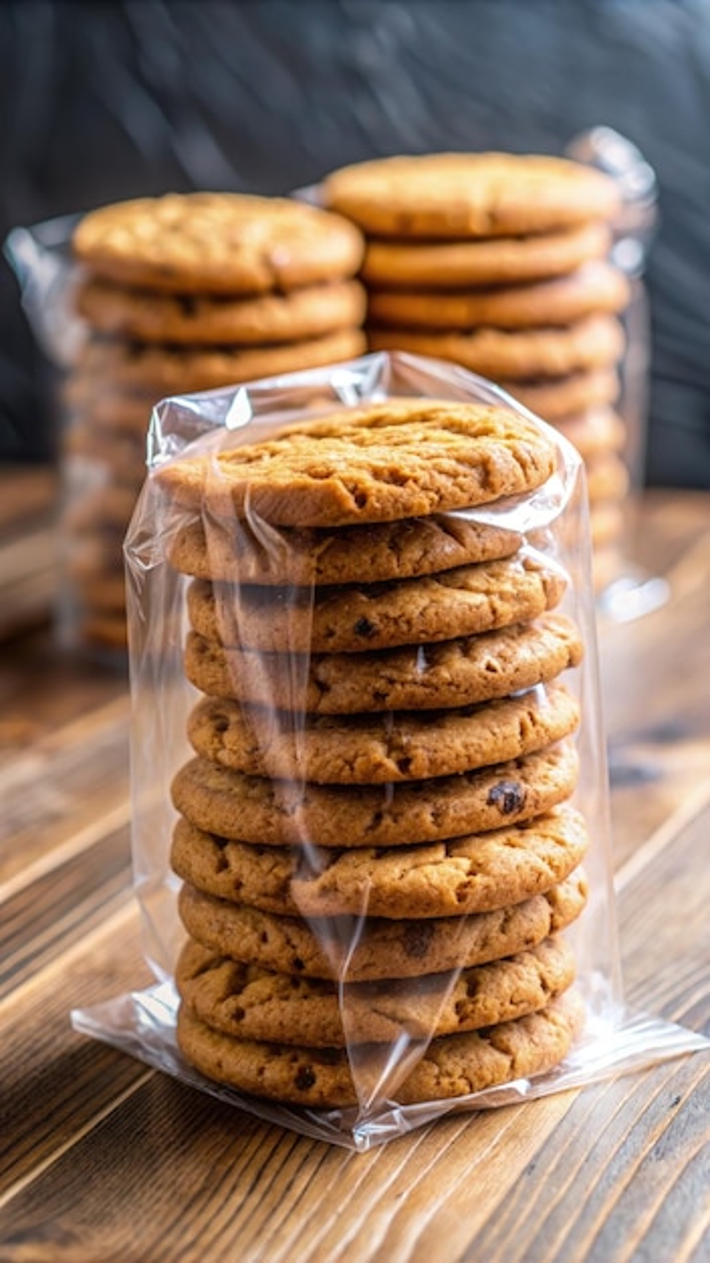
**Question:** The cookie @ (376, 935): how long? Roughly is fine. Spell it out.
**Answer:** Sixty-eight millimetres

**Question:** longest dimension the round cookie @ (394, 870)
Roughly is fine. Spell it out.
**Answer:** Sixty-nine millimetres

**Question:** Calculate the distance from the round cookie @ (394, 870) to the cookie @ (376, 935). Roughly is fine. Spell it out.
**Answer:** Thirteen millimetres

